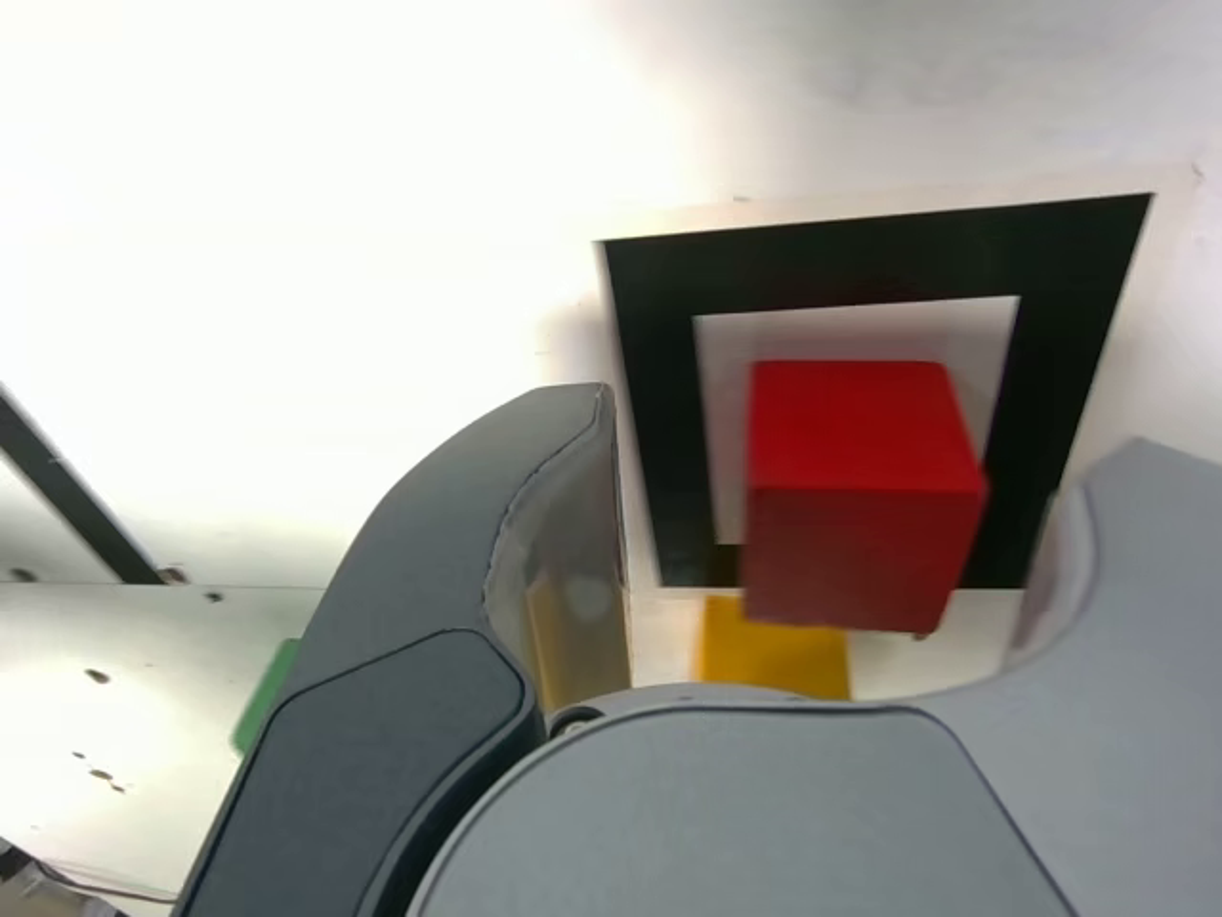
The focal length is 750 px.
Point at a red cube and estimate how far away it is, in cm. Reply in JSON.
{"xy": [867, 486], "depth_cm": 13.1}
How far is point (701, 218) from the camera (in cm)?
14.1
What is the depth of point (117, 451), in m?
0.211
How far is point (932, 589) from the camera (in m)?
0.143
